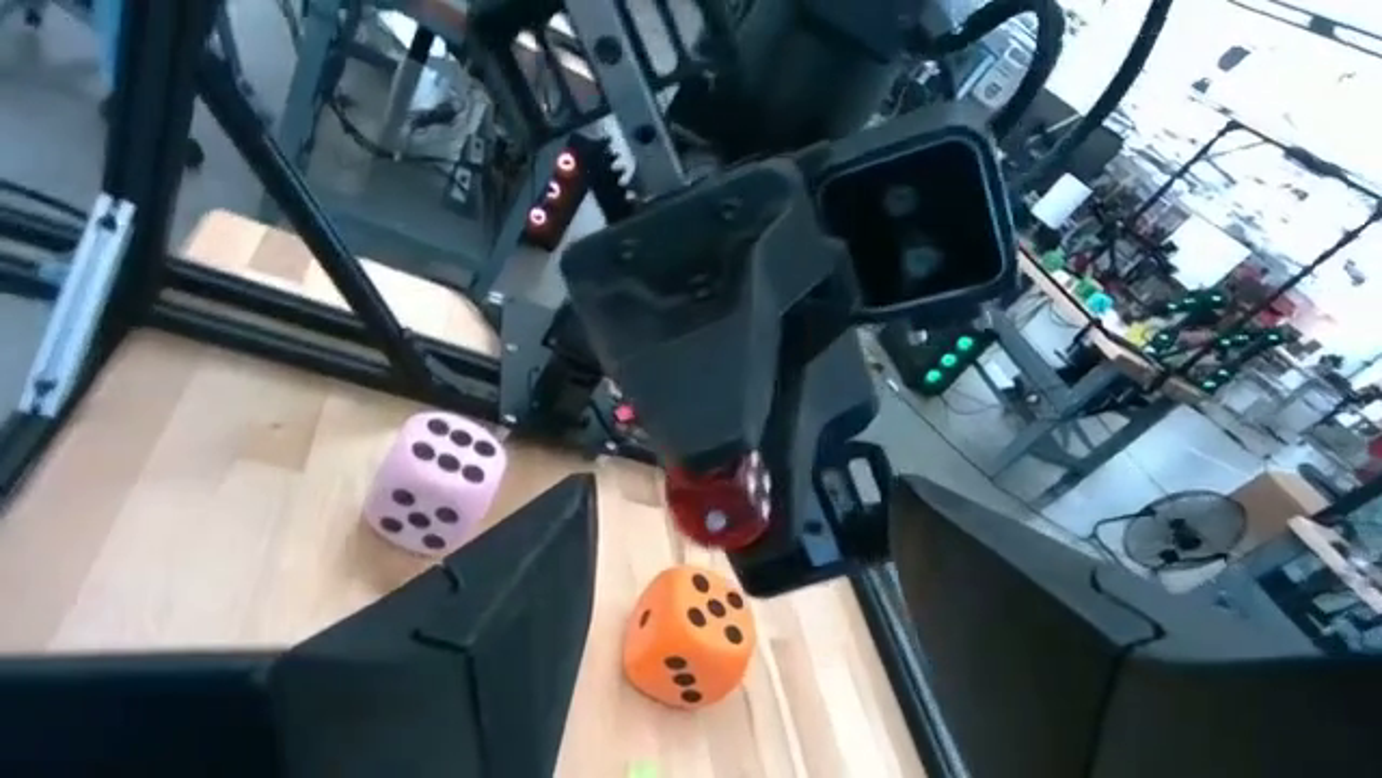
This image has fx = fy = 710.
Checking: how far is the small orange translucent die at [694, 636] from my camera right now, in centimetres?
I'd estimate 51.5 centimetres.
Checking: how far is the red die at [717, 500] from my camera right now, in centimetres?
I'd estimate 12.7 centimetres.
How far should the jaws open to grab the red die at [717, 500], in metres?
Best guess: 0.018 metres.
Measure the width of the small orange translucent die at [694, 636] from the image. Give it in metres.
Just about 0.100 metres.
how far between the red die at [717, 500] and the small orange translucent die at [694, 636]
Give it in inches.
Around 16.6 inches, point to point.
